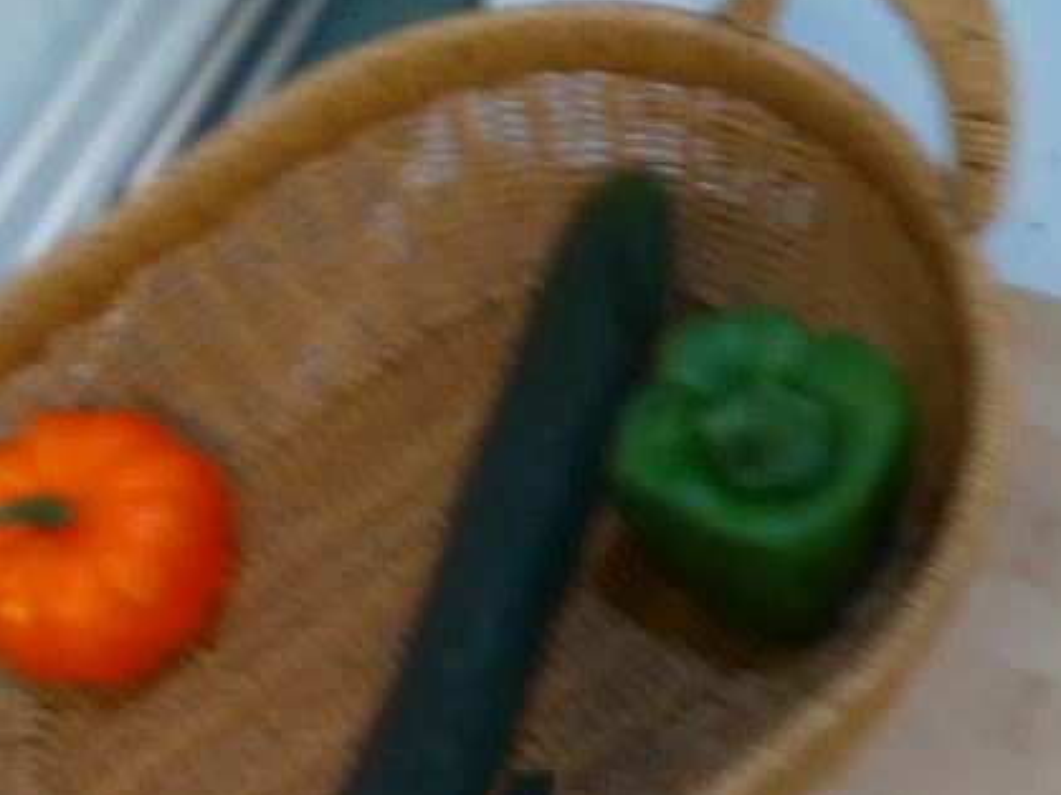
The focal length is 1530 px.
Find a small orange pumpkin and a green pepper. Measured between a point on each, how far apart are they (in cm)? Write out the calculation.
Small orange pumpkin: pixel (87, 540), depth ≈ 42.7 cm
Green pepper: pixel (763, 459), depth ≈ 37.0 cm
Offset across the image ≈ 18.3 cm
Depth offset = 42.7 - 37.0 = 5.7 cm
Total distance = √(offset across the image² + depth offset²) = √(18.3² + 5.7²) = 19.2 cm
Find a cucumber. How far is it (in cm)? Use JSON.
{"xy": [492, 601], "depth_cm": 39.9}
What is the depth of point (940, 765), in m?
0.41
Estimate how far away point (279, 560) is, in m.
0.47
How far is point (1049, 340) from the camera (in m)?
0.46
